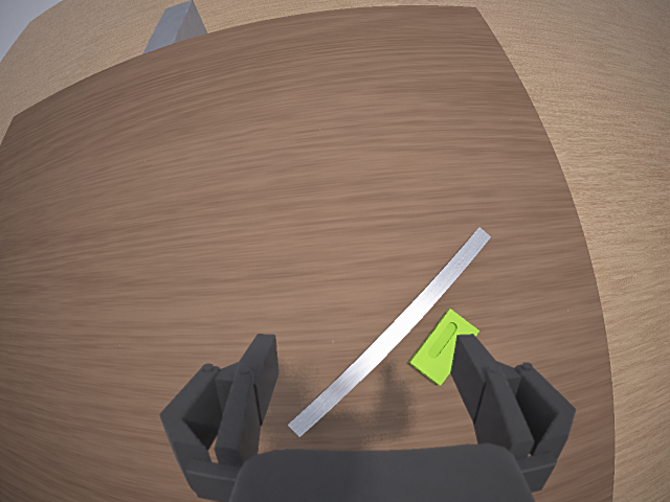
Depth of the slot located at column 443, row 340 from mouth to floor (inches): 0.2 inches
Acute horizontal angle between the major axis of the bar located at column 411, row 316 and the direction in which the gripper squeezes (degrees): 46°
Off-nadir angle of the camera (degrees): 20°
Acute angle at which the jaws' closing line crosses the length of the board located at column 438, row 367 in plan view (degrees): 51°
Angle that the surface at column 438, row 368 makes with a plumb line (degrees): 90°
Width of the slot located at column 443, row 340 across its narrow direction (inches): 0.4 inches
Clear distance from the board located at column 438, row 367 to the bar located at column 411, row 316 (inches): 0.6 inches
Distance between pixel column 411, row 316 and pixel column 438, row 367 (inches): 2.2 inches
